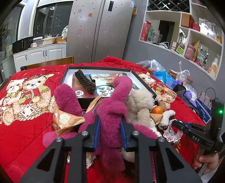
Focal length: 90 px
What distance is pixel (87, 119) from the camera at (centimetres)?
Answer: About 12.3 centimetres.
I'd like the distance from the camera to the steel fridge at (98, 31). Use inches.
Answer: 37.0 inches, roughly.
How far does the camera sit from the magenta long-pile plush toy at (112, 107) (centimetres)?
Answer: 10.6 centimetres.
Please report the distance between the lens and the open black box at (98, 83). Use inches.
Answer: Approximately 12.5 inches.
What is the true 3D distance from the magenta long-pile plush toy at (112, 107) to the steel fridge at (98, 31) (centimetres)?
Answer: 121.6 centimetres or so.
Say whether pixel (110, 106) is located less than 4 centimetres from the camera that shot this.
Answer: no
